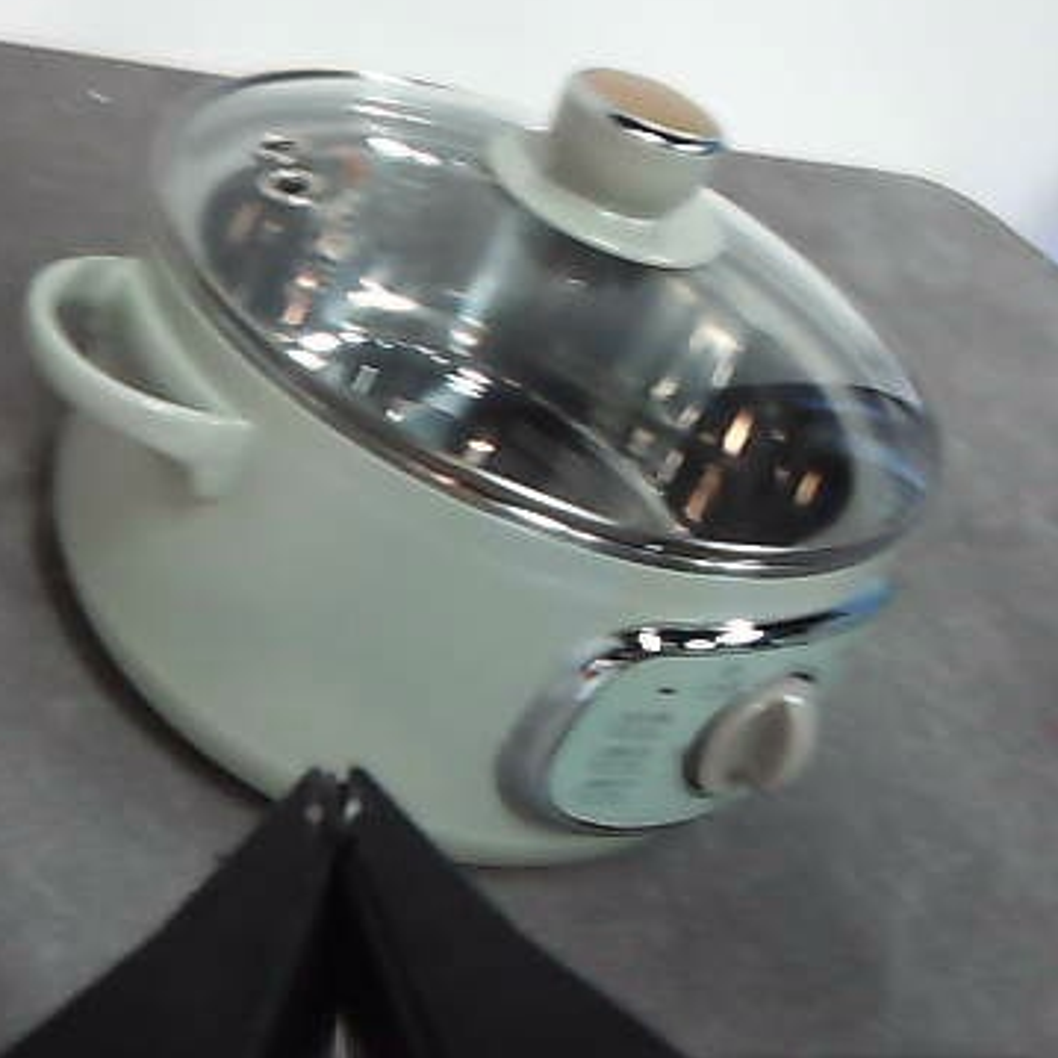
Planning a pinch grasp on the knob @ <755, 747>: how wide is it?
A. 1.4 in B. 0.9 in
A
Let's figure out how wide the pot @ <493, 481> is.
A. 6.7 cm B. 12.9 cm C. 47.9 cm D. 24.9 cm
D
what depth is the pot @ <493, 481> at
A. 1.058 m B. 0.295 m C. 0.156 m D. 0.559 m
B
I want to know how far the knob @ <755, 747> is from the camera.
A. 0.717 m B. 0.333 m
B
